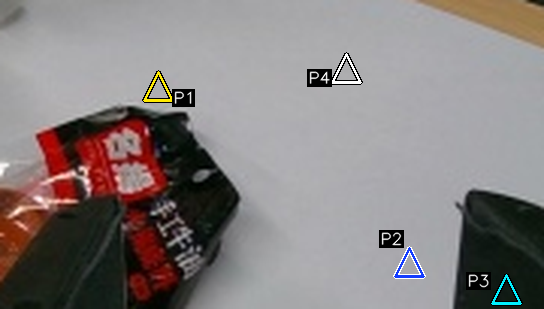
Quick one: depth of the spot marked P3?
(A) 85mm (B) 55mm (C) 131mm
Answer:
A
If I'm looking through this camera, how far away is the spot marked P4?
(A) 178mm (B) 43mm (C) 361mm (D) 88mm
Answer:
C
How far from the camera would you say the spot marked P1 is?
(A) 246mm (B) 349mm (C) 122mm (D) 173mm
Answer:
B
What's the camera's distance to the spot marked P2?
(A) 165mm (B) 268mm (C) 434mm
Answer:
B
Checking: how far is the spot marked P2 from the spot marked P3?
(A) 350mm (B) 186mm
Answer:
B
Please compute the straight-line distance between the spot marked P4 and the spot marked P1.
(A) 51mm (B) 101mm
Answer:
B
